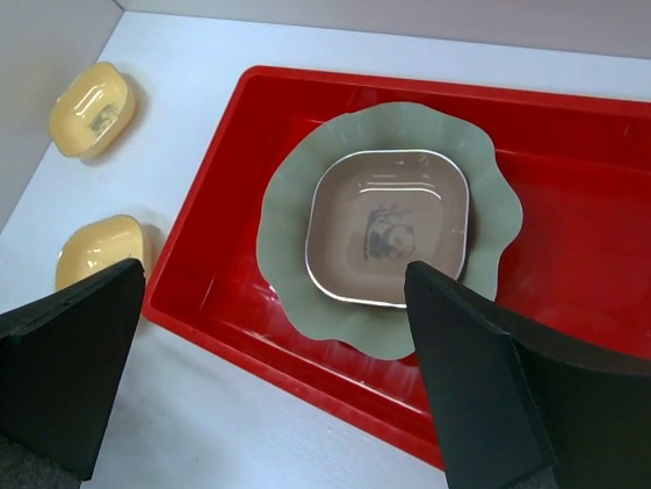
(1) Whether the light green dish @ (378, 331) is to the gripper's right. Yes or no?
Solution: Yes
(2) How far should I advance the hand so its fingertips are level with the light green dish @ (378, 331) (millimetres)?
Solution: 83
